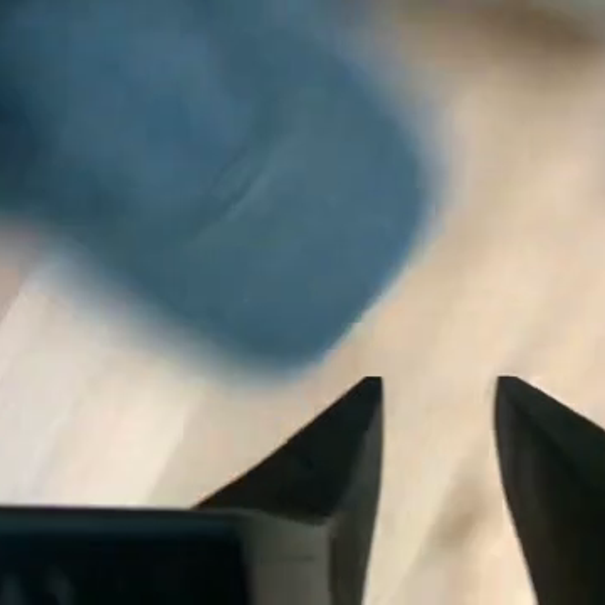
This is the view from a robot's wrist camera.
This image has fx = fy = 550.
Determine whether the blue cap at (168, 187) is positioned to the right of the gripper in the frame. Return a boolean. False
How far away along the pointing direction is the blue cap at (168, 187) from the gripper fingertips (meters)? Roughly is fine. 0.16 meters
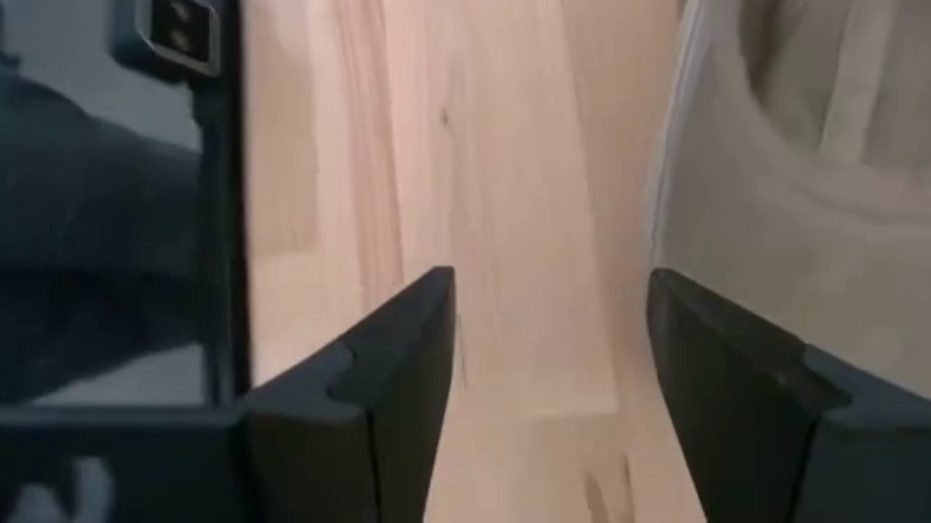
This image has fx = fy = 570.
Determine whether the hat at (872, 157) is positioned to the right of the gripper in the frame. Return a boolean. True
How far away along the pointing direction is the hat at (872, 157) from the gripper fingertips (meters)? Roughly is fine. 0.12 meters
